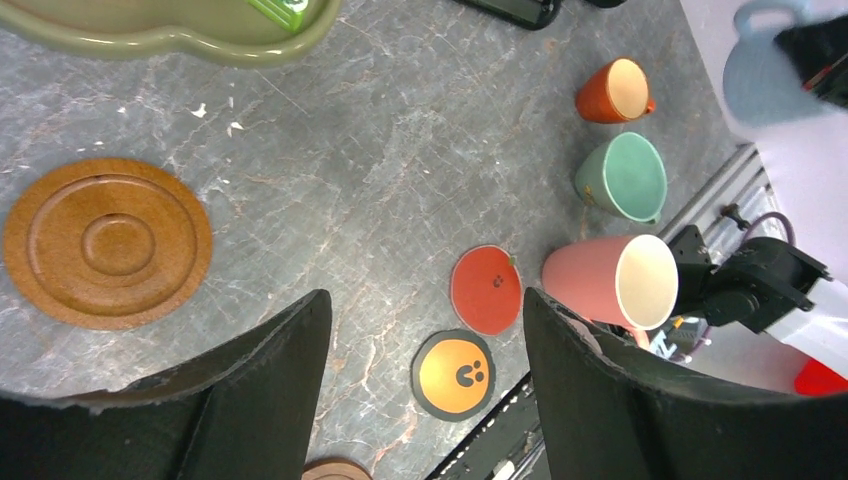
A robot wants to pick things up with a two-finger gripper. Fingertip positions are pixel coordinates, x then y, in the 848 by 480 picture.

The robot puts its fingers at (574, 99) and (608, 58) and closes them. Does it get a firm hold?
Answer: Yes

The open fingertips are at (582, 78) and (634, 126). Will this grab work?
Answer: Yes

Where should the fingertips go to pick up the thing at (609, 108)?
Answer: [[585, 64], [624, 130]]

